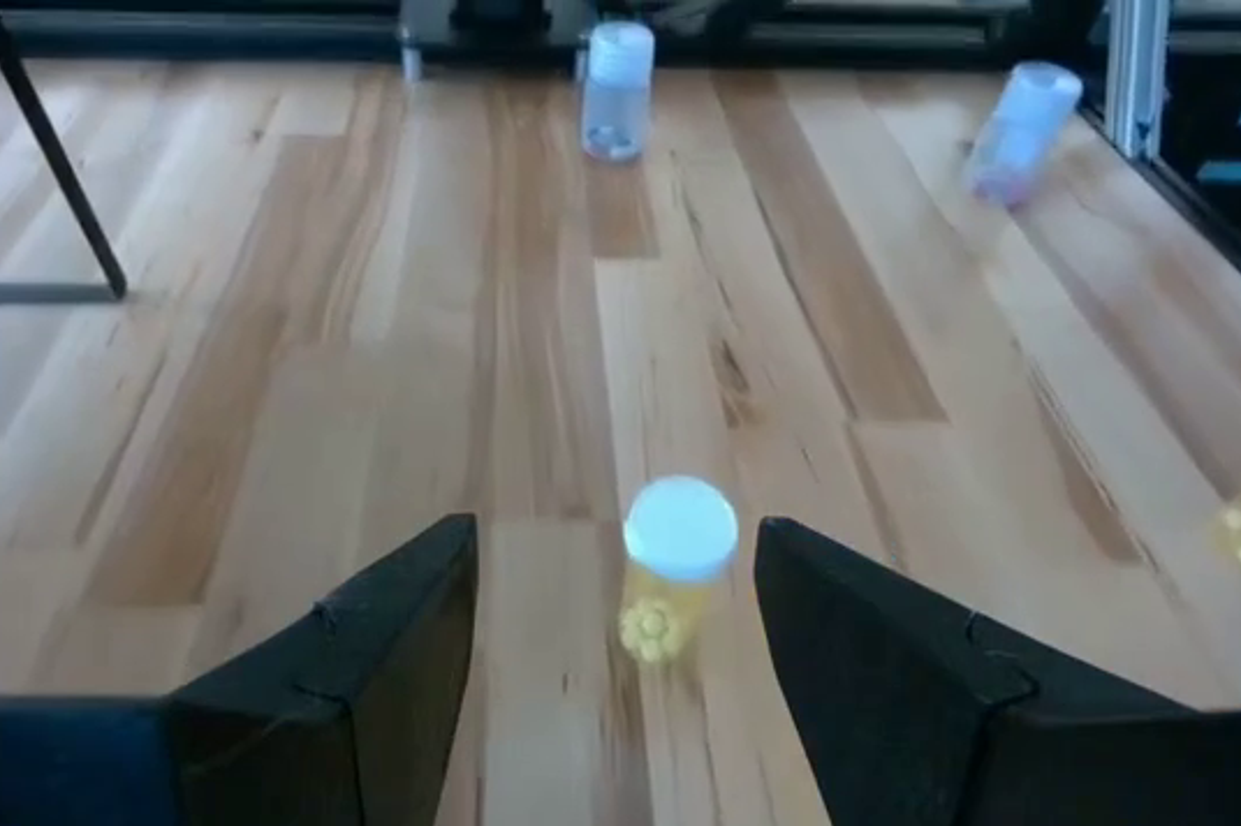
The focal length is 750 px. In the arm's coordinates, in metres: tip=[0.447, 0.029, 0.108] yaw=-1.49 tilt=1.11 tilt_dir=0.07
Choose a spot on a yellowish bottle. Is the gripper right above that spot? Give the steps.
Yellowish bottle: at (679, 521)
Where the gripper would land: (595, 810)
Error right in the image ≈ 0.019 m
Error up in the image ≈ 0.048 m
Image right, in the arm's axes = (cos(yaw), sin(yaw)) = (cos(-1.49), sin(-1.49)) = (0.081, -0.997)
Image up, in the arm's axes = (-sin(yaw), cos(yaw)) = (0.997, 0.081)
Move = error right × image right + error up × image up = 0.019 × (0.081, -0.997) + 0.048 × (0.997, 0.081) = (0.049, -0.015) m
New position = tip + move = (0.447, 0.029) + (0.049, -0.015) = (0.496, 0.014) m
Length of the move = √(0.049² + (-0.015)²) = 0.051 m
Lined up (within 0.02 m)? 0.051 ≥ 0.02, so no
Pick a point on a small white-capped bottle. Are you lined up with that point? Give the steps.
Small white-capped bottle: at (621, 42)
Where the gripper would land: (595, 810)
Error right in the image ≈ 0.020 m
Error up in the image ≈ 0.331 m
Image right, in the arm's axes = (cos(yaw), sin(yaw)) = (cos(-1.49), sin(-1.49)) = (0.081, -0.997)
Image up, in the arm's axes = (-sin(yaw), cos(yaw)) = (0.997, 0.081)
Move = error right × image right + error up × image up = 0.020 × (0.081, -0.997) + 0.331 × (0.997, 0.081) = (0.332, 0.007) m
New position = tip + move = (0.447, 0.029) + (0.332, 0.007) = (0.779, 0.036) m
Length of the move = √(0.332² + 0.007²) = 0.332 m
Lined up (within 0.02 m)? 0.332 ≥ 0.02, so no
